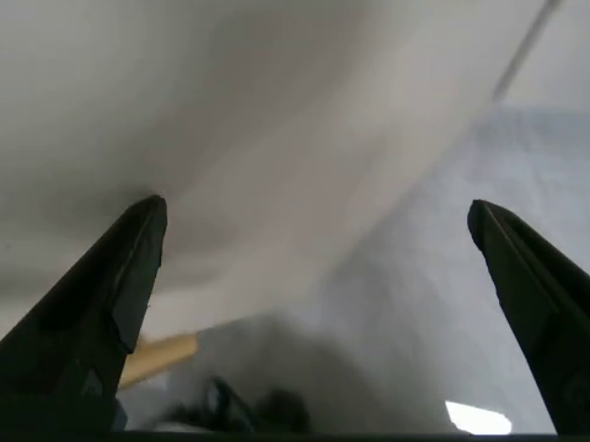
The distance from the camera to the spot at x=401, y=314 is 68 cm.
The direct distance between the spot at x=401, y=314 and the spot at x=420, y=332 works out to 4 cm.
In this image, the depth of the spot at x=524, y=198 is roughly 67 cm.
